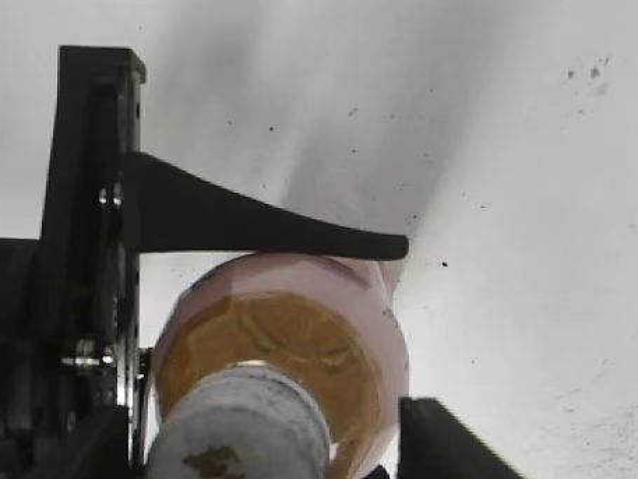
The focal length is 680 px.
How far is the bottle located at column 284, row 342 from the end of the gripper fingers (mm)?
approximately 28 millimeters
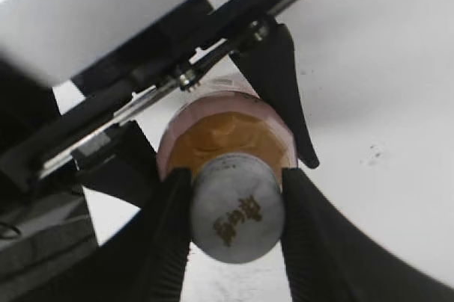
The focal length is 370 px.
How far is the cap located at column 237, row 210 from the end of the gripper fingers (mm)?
approximately 17 millimeters
